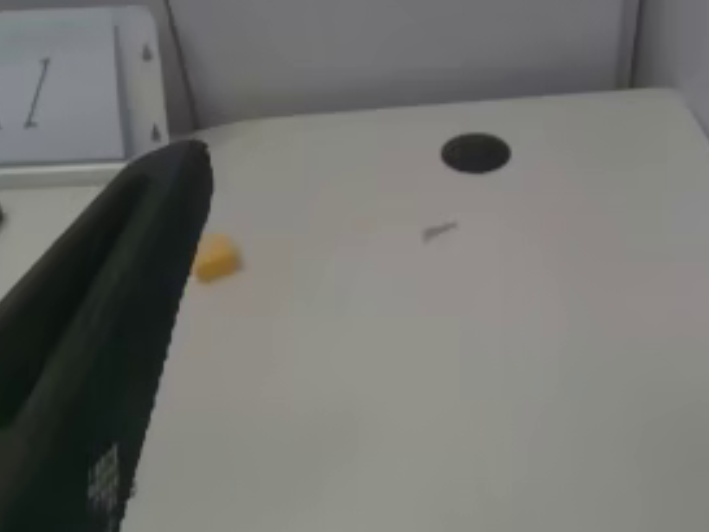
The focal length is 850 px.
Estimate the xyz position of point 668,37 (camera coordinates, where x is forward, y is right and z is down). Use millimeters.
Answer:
(755, 297, -215)

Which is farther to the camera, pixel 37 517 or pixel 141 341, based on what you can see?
pixel 141 341

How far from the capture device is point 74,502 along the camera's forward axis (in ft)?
0.28

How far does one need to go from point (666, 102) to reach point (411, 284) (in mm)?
326

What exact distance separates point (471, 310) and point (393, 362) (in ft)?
0.22

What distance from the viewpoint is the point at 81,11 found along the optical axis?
68.9 centimetres

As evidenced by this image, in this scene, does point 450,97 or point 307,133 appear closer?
point 307,133

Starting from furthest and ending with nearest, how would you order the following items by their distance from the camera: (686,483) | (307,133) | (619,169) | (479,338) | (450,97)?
(450,97), (307,133), (619,169), (479,338), (686,483)

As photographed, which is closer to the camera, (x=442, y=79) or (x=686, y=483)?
(x=686, y=483)

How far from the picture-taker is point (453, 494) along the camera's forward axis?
18.54 inches

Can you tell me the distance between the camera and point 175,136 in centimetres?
76.5

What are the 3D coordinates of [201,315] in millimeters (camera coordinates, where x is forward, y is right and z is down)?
(594, -102, 33)

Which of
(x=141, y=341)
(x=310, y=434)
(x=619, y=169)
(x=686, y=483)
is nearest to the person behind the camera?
(x=141, y=341)

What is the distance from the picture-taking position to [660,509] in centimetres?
44.7

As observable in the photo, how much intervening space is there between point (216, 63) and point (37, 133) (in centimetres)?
15.9

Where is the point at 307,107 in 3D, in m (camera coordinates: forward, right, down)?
(0.793, -0.041, -0.149)

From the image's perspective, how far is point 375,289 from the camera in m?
0.60

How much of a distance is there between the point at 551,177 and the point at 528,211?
0.05m

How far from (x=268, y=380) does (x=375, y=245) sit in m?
0.14

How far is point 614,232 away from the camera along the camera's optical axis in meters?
0.62

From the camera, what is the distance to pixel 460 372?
53.3 centimetres

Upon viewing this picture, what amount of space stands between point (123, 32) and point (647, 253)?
1.465 feet

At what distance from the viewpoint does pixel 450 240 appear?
0.63m
